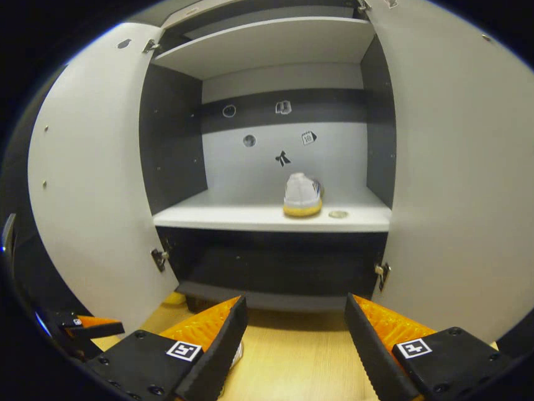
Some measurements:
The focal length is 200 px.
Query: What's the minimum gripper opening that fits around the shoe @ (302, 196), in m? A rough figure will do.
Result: 0.06 meters
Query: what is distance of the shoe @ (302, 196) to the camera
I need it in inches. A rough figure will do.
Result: 11 inches
